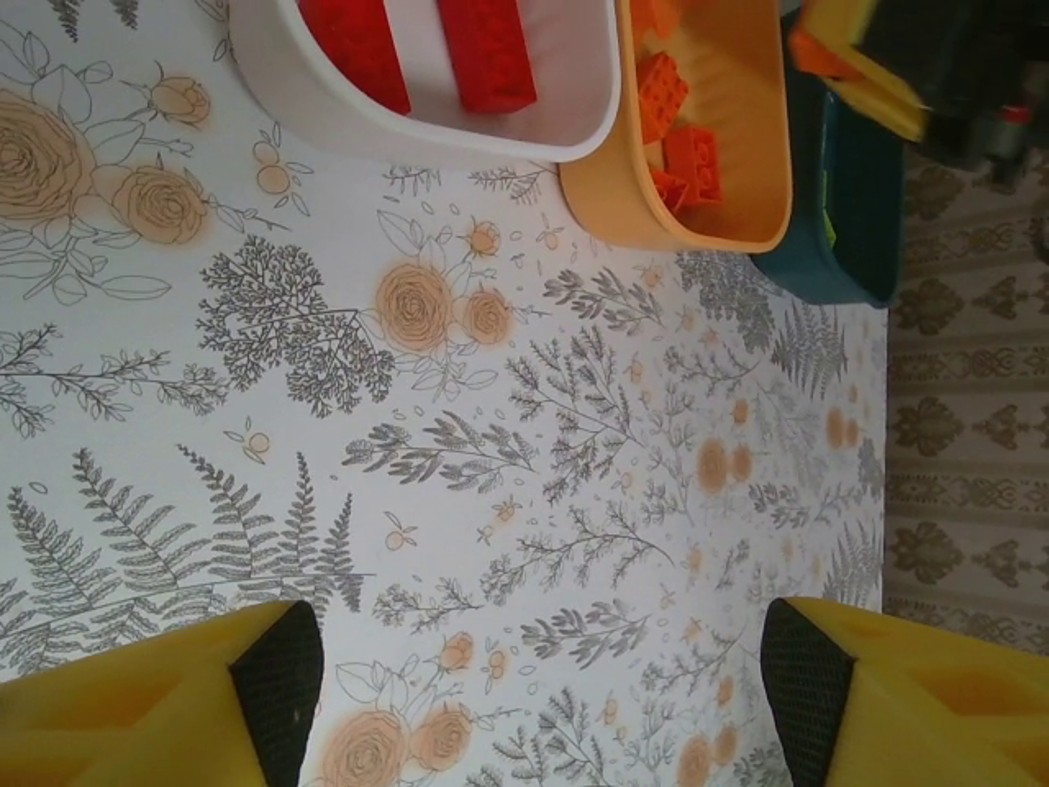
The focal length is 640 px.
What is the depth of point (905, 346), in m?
0.75
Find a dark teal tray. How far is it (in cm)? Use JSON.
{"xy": [840, 143], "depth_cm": 59.7}
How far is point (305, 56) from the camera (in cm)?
19.1
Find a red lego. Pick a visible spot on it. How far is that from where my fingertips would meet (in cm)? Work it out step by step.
Where the fingertips would meet: pixel (542, 628), depth: about 9.4 cm
Red lego: pixel (482, 28), depth: about 29.1 cm
Ahead = object depth - fingertip depth = 29.1 - 9.4 = 19.7 cm
Right of the fingertips: about -2.4 cm
Down from the fingertips: about -20.2 cm
Straight-line distance = sqrt(ahead^2 + right^2 + down^2) = sqrt(19.7^2 + (-2.4)^2 + (-20.2)^2) = 28.3 cm
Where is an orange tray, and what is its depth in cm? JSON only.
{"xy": [726, 50], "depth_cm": 42.2}
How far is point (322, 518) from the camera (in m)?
0.26
